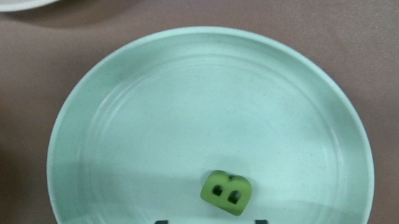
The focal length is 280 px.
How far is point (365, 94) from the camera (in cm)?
17.8
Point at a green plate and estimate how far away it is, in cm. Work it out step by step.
Pixel: (142, 102)
Opposite edges: (47, 165), (373, 165)
Span in pixels = 373 - 47 = 326 px
Real span ≈ 19.5 cm
Distance from the camera = focal length × real span / span in pixels = 280 × 19.5 / 326 = 16.7 cm
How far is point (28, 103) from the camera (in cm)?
18.6
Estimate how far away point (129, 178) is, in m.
0.193
